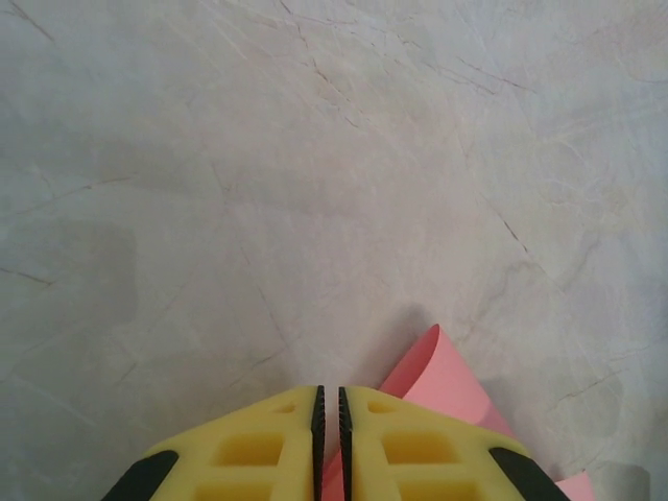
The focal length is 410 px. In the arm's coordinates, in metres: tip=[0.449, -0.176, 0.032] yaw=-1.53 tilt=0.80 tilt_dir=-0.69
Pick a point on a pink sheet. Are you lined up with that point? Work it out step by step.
Pink sheet: pixel (432, 378)
Going straight down, the gripper lands at: (304, 396)
Gap right in the image: about 0.035 m
Gap up in the image: about 0.003 m
Image right, in the arm's axes = (cos(yaw), sin(yaw)) = (cos(-1.53), sin(-1.53)) = (0.041, -0.999)
Image up, in the arm's axes = (-sin(yaw), cos(yaw)) = (0.999, 0.041)
Move = gap right * image right + gap up * image up = 0.035 * (0.041, -0.999) + 0.003 * (0.999, 0.041) = (0.004, -0.035) m
Target = tip + move = (0.449, -0.176) + (0.004, -0.035) = (0.453, -0.211) m
Length of the move = sqrt(0.004^2 + (-0.035)^2) = 0.035 m
Lined up (within 0.02 m)? 0.035 >= 0.02, so no
